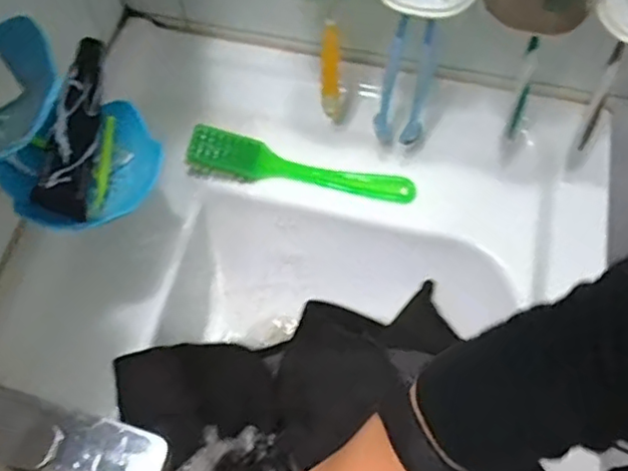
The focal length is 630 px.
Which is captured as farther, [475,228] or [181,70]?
[181,70]

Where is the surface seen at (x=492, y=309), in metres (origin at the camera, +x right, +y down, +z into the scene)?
(0.158, 0.065, 0.556)

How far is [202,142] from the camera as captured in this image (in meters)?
0.567

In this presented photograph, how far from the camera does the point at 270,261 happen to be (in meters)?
0.617

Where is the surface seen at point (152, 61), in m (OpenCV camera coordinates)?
(-0.162, -0.175, 0.628)

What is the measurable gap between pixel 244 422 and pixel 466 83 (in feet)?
1.235

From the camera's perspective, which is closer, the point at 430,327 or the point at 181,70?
the point at 430,327

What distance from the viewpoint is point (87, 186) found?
1.433 feet

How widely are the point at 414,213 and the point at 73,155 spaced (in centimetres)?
29.2

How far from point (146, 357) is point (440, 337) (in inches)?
9.75

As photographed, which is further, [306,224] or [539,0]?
[306,224]

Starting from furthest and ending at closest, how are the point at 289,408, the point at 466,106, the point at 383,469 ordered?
the point at 466,106, the point at 289,408, the point at 383,469

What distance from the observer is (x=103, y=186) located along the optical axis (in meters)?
0.449

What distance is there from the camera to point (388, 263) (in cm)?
58.9

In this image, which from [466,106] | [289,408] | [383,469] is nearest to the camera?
[383,469]

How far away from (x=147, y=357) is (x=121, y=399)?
0.037m

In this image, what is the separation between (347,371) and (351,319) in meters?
0.083

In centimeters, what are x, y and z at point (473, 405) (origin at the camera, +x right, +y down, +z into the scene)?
(10.1, 10.8, 39.8)

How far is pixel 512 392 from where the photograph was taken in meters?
0.380

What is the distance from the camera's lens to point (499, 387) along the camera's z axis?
1.260 feet

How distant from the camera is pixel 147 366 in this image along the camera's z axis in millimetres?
495

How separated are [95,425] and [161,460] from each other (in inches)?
1.75

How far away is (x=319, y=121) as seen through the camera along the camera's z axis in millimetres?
607
